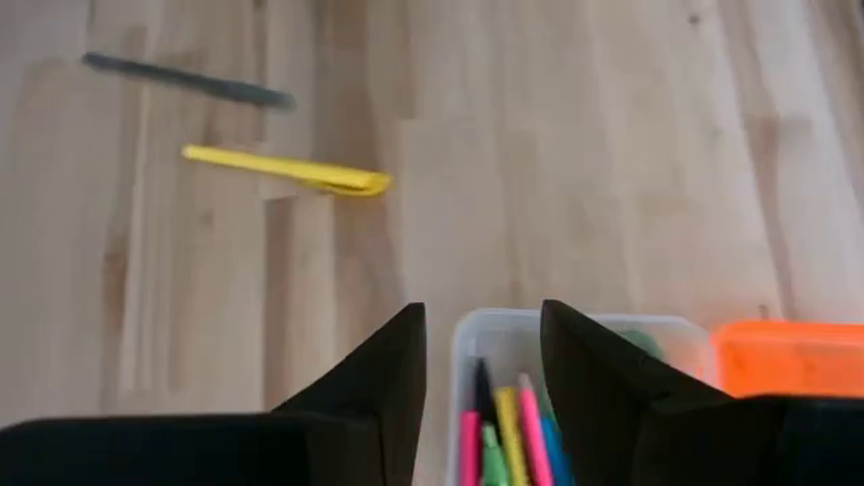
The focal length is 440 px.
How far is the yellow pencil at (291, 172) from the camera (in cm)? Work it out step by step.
Real span ≈ 13.4 cm
Edge pixels: (183, 154), (385, 188)
Apparent span = √((385 − 183)² + (188 − 154)²) = 205 px
Distance from the camera = focal length × real span ÷ apparent span = 440 × 13.4 ÷ 205 = 28.8 cm
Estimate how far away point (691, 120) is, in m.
0.278
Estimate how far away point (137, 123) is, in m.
0.288
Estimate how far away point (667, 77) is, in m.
0.284
